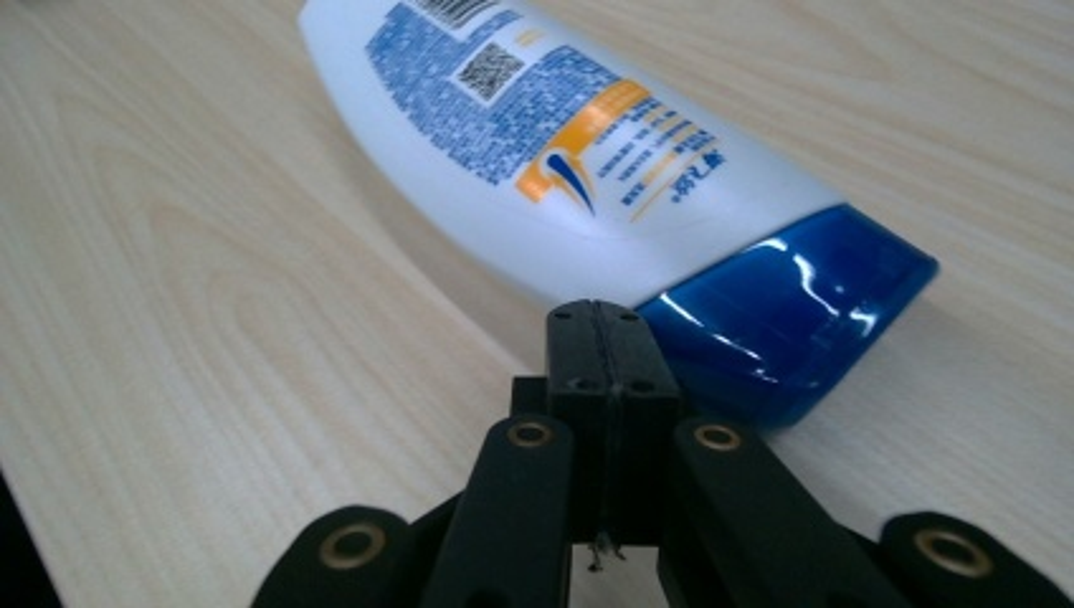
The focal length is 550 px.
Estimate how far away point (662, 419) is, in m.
0.073
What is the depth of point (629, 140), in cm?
11.5
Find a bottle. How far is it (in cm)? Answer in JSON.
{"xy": [614, 196], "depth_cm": 11.5}
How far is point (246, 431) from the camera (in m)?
0.136
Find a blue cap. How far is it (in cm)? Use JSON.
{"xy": [771, 323], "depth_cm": 10.2}
